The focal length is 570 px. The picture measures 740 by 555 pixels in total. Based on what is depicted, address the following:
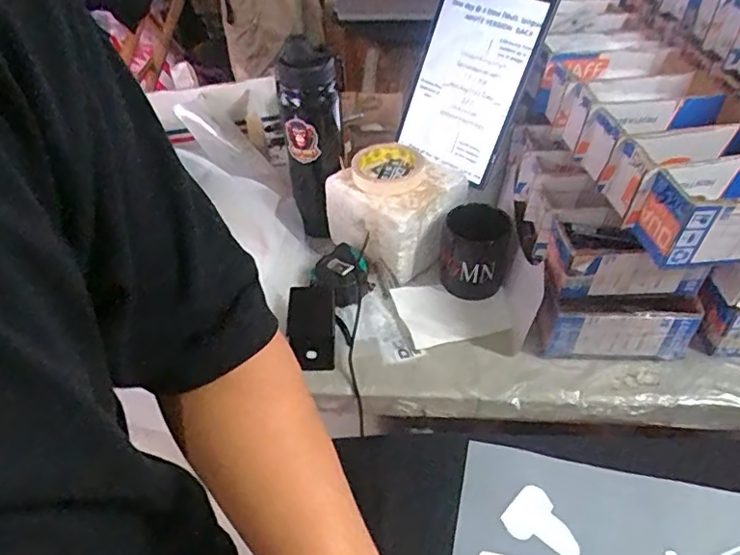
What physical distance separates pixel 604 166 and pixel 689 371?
0.819ft

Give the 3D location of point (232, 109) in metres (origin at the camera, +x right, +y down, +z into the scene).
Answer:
(-0.229, -0.281, 0.948)

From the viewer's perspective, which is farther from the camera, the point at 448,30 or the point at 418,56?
the point at 418,56

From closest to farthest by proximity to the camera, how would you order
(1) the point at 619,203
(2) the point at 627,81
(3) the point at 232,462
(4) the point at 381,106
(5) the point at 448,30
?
(3) the point at 232,462, (1) the point at 619,203, (2) the point at 627,81, (5) the point at 448,30, (4) the point at 381,106

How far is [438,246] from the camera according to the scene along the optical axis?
2.369ft

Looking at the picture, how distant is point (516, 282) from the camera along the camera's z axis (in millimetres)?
679

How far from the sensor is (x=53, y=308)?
0.738 feet

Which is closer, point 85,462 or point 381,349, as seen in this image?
point 85,462

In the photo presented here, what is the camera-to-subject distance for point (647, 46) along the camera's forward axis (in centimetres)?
69.1

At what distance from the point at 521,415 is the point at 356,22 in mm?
1327

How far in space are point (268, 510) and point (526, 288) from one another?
0.45 metres

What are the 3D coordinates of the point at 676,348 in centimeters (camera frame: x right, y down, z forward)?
(34.6, 8.0, 63.9)

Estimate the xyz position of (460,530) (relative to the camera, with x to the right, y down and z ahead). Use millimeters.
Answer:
(61, 172, 387)

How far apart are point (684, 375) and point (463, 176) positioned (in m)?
0.35

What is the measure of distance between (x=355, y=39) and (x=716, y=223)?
1.30 meters

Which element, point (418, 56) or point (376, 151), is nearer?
point (376, 151)

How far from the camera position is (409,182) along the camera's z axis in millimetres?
732

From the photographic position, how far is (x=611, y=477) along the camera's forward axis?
41.3 cm

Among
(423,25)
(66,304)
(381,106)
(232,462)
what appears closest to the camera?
(66,304)

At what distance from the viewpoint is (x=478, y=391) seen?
62.8 centimetres

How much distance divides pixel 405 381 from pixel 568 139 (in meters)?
0.36

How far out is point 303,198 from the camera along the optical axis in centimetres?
81.1

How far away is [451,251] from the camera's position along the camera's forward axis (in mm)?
712
